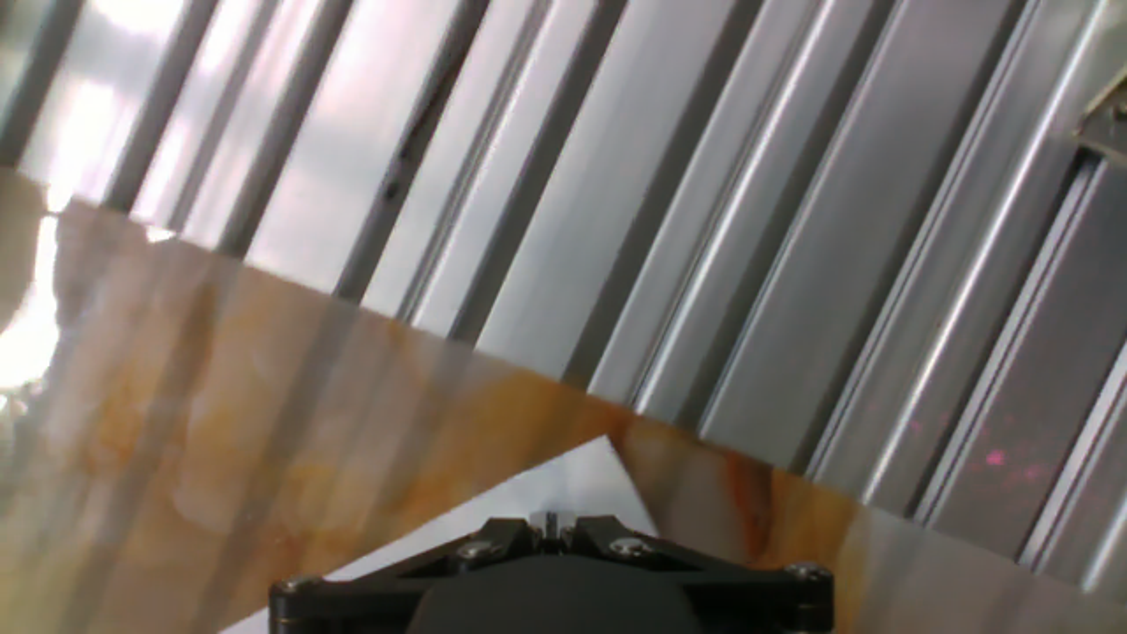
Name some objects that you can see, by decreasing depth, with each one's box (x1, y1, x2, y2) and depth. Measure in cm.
1. white paper sheet: [224, 437, 657, 634]; 26.1 cm
2. ribbed aluminum panel: [0, 0, 1127, 601]; 25.8 cm

